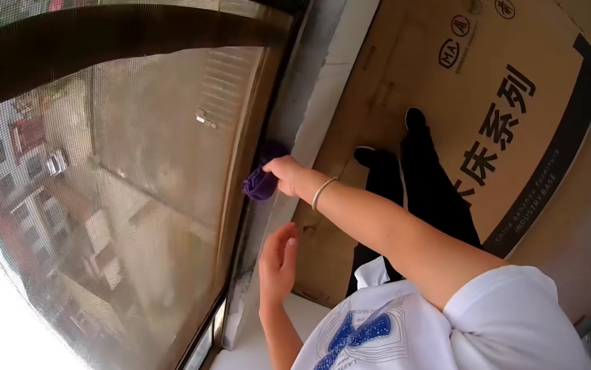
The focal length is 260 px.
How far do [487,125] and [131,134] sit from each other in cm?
806.8

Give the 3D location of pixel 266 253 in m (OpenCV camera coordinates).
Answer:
(-0.048, 0.111, 0.411)

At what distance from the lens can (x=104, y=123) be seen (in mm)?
6734

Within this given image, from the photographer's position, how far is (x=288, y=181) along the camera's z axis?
1.536 ft

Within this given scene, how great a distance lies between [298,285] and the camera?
171.9 centimetres

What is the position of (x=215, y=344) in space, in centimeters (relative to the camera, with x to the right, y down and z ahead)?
(-49.0, 94.1, 126.9)

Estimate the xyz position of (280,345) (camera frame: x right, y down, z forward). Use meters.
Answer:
(-0.026, 0.260, 0.360)

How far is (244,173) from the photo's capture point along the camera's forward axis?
0.571m

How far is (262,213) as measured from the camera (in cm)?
71.5

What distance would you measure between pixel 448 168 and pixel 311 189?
102.6 centimetres

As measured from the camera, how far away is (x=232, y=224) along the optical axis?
0.668 m

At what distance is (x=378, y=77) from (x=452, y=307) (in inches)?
42.12

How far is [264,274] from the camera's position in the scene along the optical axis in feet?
1.300

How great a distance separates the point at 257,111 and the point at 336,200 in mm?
241

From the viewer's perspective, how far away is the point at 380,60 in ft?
3.299

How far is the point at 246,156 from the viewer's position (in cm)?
54.6
